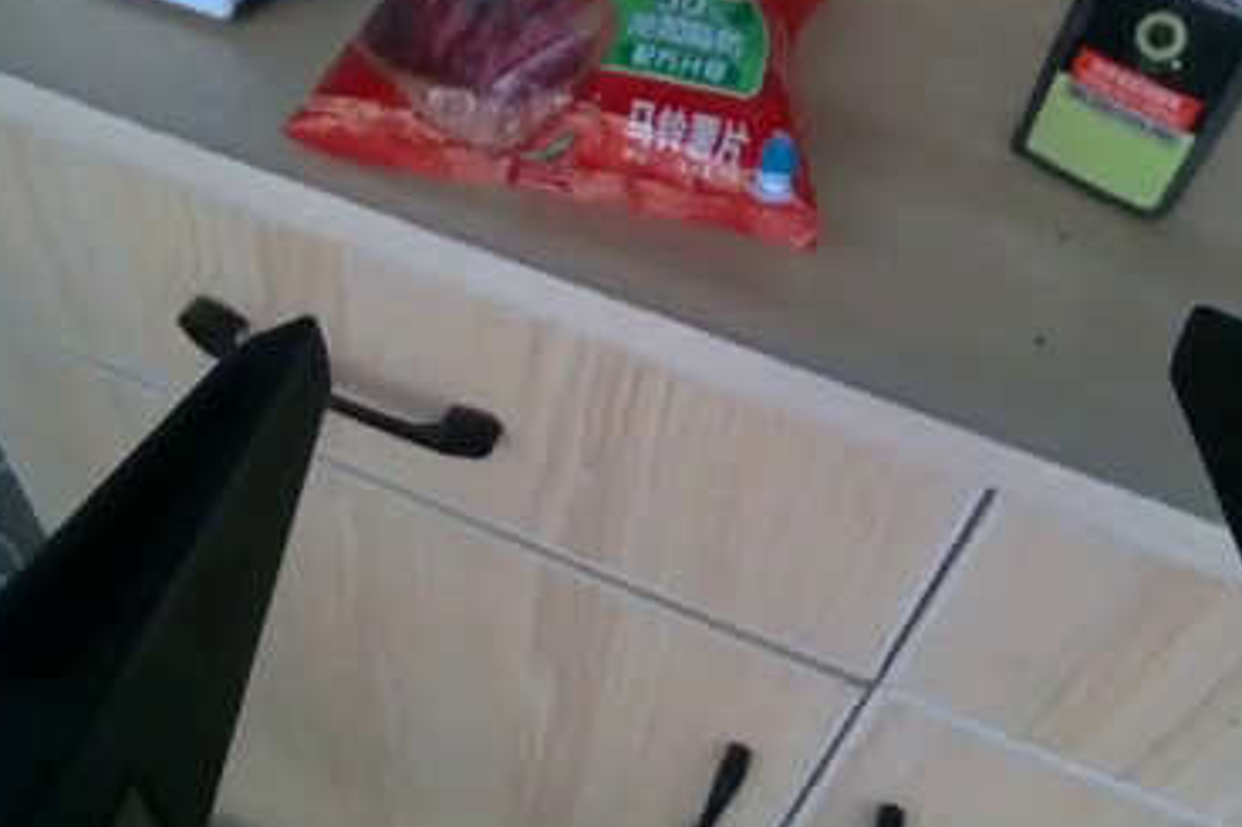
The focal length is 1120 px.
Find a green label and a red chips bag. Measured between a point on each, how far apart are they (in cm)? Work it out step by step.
Green label: at (693, 38), depth: about 33.3 cm
Red chips bag: at (565, 62), depth: about 33.5 cm
Offset in the image plane: about 3.9 cm
Depth offset = 33.5 - 33.3 = 0.2 cm
Total distance = sqrt(offset in the image plane^2 + depth offset^2) = sqrt(3.9^2 + 0.2^2) = 3.9 cm
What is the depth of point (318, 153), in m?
0.369
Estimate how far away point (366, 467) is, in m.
0.465
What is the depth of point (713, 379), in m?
0.344
